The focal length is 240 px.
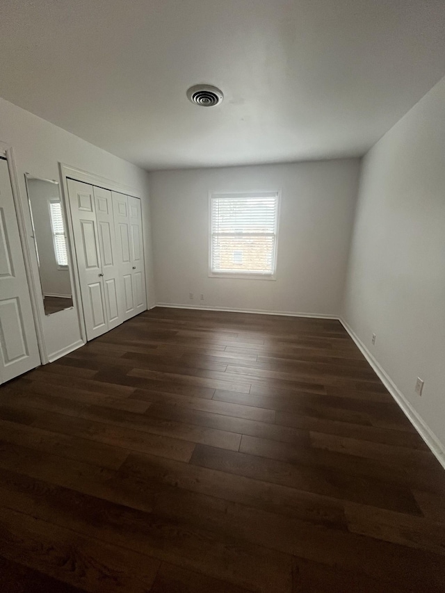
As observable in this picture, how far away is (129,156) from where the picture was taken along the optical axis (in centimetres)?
368

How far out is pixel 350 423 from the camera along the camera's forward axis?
6.16ft

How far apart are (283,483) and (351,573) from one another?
1.46 feet

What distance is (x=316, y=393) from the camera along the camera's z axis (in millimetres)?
2229

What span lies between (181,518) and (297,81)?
3.07 m

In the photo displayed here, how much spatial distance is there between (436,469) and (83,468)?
2.25 metres

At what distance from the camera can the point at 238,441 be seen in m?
1.70

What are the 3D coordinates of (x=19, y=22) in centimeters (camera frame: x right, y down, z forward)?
(-119, -160, 138)

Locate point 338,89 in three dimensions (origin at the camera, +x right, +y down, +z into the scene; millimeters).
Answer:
(978, -1740, 1982)

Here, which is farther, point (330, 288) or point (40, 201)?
point (330, 288)

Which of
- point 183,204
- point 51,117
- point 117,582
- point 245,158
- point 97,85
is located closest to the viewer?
point 117,582

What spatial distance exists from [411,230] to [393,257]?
0.35 metres

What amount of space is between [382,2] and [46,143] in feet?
10.1

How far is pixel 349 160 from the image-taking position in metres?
3.81

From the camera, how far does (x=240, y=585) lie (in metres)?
0.99

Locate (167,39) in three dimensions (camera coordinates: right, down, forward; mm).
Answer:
(-352, -1640, 1505)

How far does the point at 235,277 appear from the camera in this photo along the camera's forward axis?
15.3 ft

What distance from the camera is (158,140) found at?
3059mm

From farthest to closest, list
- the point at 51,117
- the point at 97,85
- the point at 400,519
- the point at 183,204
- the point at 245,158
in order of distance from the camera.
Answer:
1. the point at 183,204
2. the point at 245,158
3. the point at 51,117
4. the point at 97,85
5. the point at 400,519

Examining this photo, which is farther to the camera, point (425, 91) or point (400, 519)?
point (425, 91)

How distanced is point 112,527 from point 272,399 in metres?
1.41

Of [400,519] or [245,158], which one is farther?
[245,158]

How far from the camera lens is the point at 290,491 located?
1360 mm
